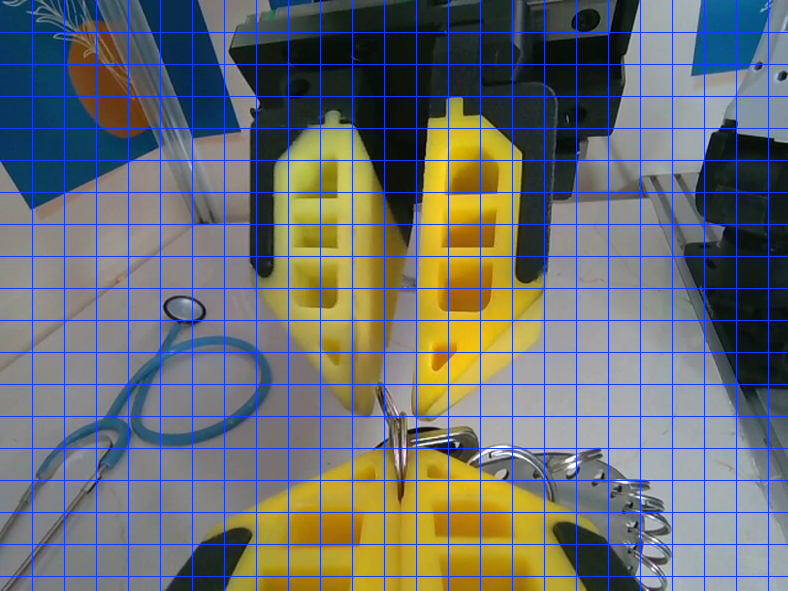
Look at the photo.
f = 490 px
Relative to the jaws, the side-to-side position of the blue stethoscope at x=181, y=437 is 17.5 centimeters left.
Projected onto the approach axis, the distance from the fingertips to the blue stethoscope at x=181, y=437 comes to 22.9 centimeters.
